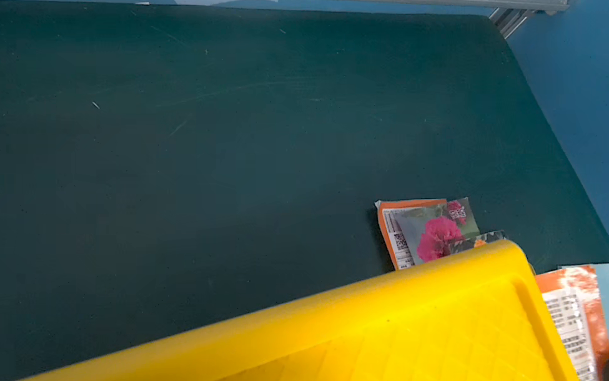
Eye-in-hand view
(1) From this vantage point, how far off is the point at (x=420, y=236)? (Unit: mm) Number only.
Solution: 420
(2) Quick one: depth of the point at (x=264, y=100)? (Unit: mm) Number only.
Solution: 411
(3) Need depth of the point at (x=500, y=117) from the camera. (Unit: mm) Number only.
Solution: 574
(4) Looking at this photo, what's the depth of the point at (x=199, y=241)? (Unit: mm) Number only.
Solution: 331
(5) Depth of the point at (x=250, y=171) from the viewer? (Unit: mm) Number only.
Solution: 372
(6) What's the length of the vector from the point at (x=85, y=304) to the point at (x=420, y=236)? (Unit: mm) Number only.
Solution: 301
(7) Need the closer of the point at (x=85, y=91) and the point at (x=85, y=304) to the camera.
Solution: point at (x=85, y=304)
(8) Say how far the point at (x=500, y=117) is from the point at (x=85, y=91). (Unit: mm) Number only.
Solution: 498
